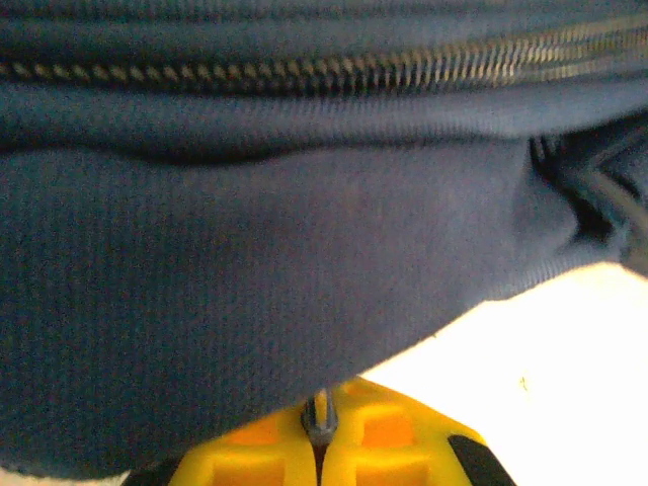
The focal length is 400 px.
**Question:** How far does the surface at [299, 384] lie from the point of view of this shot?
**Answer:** 6.1 centimeters

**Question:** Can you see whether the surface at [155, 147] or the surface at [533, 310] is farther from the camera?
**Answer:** the surface at [533, 310]

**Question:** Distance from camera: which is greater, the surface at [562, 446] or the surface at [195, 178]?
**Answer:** the surface at [562, 446]

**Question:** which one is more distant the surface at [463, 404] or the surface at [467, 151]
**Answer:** the surface at [463, 404]

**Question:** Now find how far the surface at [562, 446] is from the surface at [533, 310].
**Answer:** 4.9 centimeters

